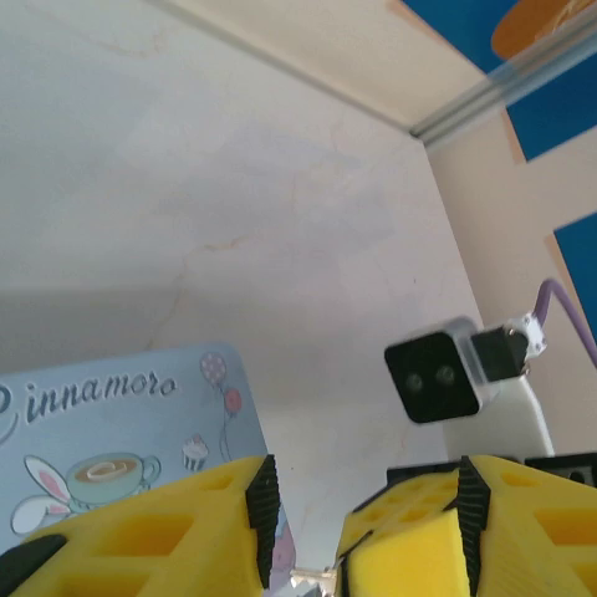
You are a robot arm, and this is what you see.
Operator: Looking down the gripper's axis, how far ahead of the tips is the pastel cartoon tin box at pixel 69,440 (centimetres)? Just the number.
Robot: 7.7
Operator: hmm, the pastel cartoon tin box at pixel 69,440... left of my hand or right?
Robot: left
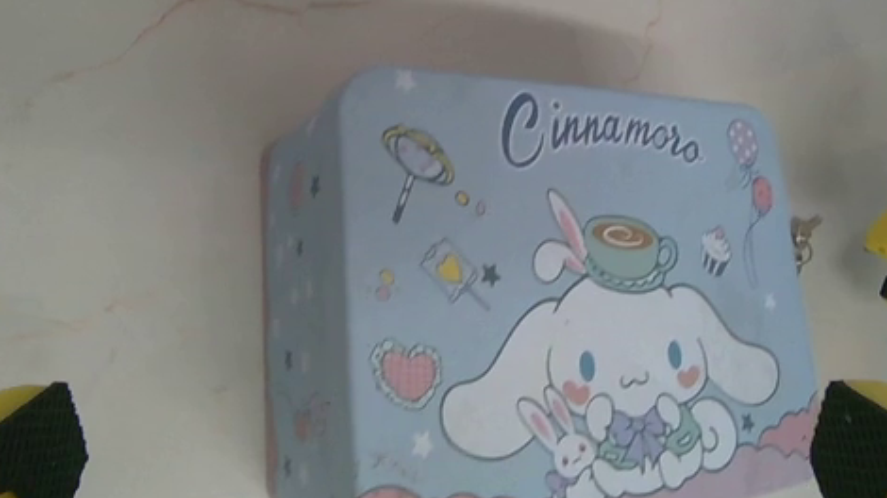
Operator: Looking down the gripper's axis, how far ahead of the tips is the pastel cartoon tin box at pixel 538,342 (centimetres)? Just the number.
Robot: 8.9
Operator: hmm, the pastel cartoon tin box at pixel 538,342... left of my hand or right?
Robot: right
